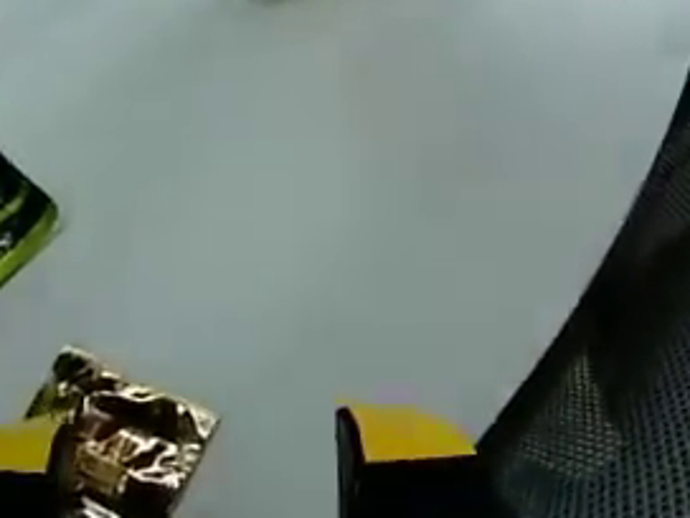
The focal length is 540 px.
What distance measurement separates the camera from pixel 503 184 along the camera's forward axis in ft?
0.655

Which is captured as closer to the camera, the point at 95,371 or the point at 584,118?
the point at 95,371

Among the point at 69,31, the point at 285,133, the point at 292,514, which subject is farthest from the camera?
the point at 69,31

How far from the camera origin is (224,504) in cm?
15.0

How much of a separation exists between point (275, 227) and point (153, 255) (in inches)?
1.81

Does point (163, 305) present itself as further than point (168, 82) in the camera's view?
No

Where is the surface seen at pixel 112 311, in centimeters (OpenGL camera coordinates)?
(-8.1, -2.0, -17.8)

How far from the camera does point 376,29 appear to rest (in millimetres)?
240

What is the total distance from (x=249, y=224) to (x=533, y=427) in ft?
0.405

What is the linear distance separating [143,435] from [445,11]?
0.750ft

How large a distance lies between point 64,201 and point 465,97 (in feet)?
0.576

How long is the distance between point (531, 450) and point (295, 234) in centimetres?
11.2

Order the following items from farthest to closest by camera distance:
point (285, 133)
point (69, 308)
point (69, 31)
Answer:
point (69, 31) > point (285, 133) > point (69, 308)

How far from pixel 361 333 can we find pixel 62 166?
14.6 cm

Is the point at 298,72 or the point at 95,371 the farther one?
the point at 298,72

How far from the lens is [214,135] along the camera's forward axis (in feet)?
0.698

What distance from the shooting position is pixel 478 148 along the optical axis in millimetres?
207

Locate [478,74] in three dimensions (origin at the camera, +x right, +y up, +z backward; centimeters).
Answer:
(6.2, 7.8, -22.5)

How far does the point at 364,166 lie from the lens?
0.672 feet

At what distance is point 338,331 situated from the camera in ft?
0.578

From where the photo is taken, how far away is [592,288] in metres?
0.181

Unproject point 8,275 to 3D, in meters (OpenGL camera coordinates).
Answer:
(-0.131, -0.010, -0.182)

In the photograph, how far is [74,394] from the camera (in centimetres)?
16.3
